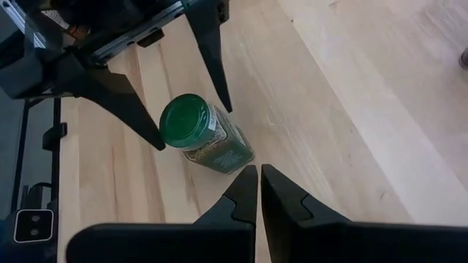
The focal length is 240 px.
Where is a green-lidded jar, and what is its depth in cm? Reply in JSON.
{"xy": [199, 131], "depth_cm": 17.3}
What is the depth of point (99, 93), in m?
0.16
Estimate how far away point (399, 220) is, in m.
0.20
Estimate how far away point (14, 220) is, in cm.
30.4
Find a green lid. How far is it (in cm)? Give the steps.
Location: (184, 121)
Edges: (181, 95), (190, 149)
Apparent size = √((190 − 181)² + (149 − 95)²) = 55 px
True size ≈ 4.4 cm
Depth = focal length × true size ÷ apparent size = 240 × 4.4 ÷ 55 = 19.2 cm
